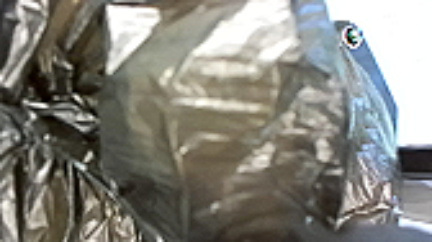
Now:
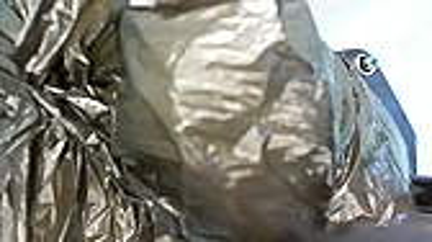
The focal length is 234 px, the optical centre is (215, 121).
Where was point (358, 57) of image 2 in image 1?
[345, 29]
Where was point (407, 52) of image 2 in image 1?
[394, 26]
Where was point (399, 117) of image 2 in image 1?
[382, 90]
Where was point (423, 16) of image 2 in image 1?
out of view
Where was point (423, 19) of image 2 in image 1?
out of view
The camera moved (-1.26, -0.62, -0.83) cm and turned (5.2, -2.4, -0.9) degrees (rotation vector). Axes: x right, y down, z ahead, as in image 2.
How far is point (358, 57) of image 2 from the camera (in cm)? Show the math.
Match in image 1: (345, 29)
Lens distortion: small
With the camera's turn undone = (345, 29) rotated by (-5.2, 2.4, 0.9) degrees = (355, 53)
Disparity in y = 53 - 57 = -4 px, too small to triangulate
Estimated depth ~ 58.6 cm
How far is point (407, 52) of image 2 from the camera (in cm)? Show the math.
Match in image 1: (394, 26)
Lens distortion: small
With the camera's turn undone = (394, 26) rotated by (-5.2, 2.4, 0.9) degrees = (405, 50)
Disparity in x = 405 - 407 = -2 px, too small to triangulate
Estimated depth ~ 101.1 cm
